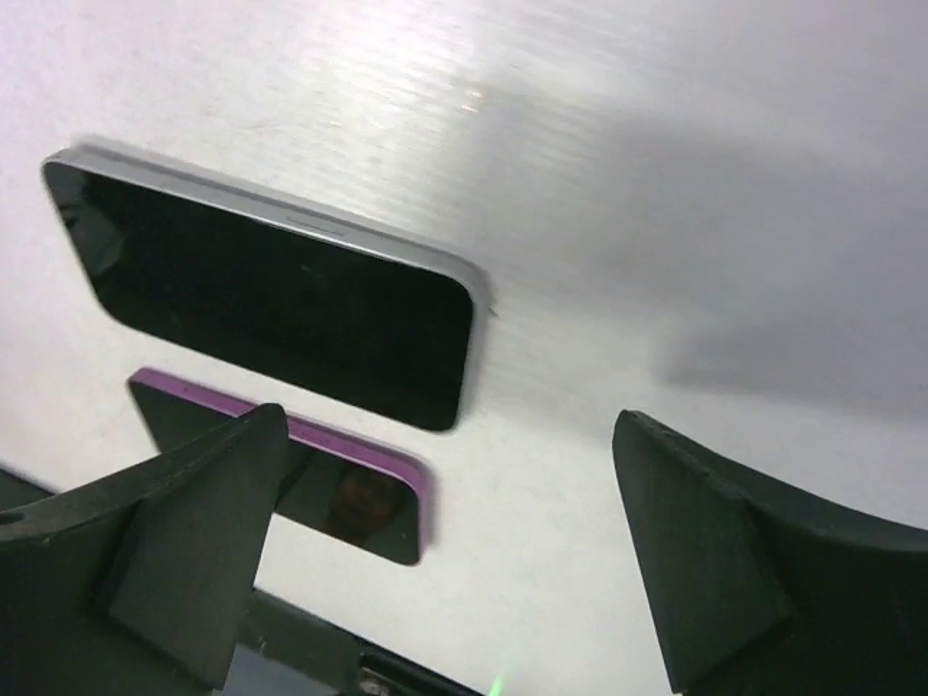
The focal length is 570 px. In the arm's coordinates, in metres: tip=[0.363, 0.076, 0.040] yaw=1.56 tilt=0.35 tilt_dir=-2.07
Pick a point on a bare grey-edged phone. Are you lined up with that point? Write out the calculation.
Bare grey-edged phone: pixel (350, 312)
Going straight down, the gripper lands at: (479, 351)
Gap right in the image ≈ -0.041 m
Gap up in the image ≈ 0.006 m
Image right, in the arm's axes = (cos(yaw), sin(yaw)) = (cos(1.56), sin(1.56)) = (0.011, 1.000)
Image up, in the arm's axes = (-sin(yaw), cos(yaw)) = (-1.000, 0.011)
Move = gap right * image right + gap up * image up = -0.041 * (0.011, 1.000) + 0.006 * (-1.000, 0.011) = (-0.006, -0.041) m
Target = tip + move = (0.363, 0.076) + (-0.006, -0.041) = (0.357, 0.035) m
Length of the move = sqrt((-0.006)^2 + (-0.041)^2) = 0.041 m
Lined up (within 0.02 m)? 0.041 >= 0.02, so no
